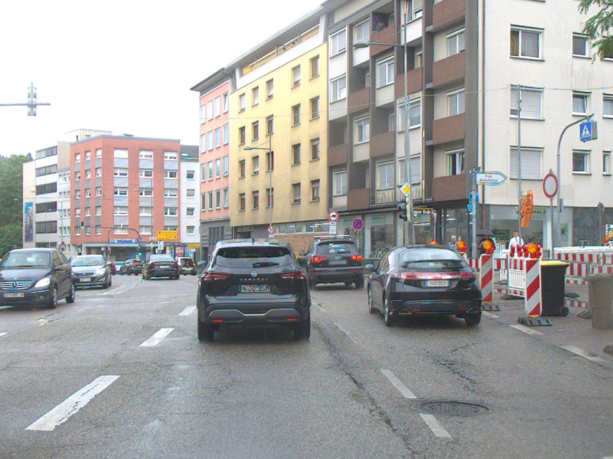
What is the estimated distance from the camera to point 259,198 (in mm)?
67911

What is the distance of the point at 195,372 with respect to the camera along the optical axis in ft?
32.9

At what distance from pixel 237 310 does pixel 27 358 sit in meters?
3.07

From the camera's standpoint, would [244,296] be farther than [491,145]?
No

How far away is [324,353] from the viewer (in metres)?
12.1

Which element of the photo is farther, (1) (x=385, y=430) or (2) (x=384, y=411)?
(2) (x=384, y=411)

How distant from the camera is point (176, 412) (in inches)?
299

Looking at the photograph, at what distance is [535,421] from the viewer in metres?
7.36

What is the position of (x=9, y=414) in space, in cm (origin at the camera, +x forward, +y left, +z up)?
(752, 276, -164)

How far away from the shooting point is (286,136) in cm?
6231

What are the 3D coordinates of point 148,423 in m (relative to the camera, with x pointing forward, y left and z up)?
(7.10, 1.38, -1.62)

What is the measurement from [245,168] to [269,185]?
5960 millimetres

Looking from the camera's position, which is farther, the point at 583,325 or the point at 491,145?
the point at 491,145

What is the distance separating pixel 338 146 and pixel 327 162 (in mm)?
2174

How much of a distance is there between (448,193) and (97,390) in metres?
35.1

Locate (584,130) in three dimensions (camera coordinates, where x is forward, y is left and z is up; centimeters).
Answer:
(3677, -1227, 416)

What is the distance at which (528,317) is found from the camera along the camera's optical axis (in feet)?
51.5

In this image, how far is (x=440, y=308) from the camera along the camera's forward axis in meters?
14.4

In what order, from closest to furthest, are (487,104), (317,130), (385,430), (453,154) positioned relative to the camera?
(385,430)
(487,104)
(453,154)
(317,130)

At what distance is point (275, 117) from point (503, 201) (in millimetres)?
26858

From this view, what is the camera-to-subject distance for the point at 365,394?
8643mm

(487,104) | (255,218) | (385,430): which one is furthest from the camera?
(255,218)

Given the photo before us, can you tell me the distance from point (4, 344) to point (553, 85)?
35.7 m
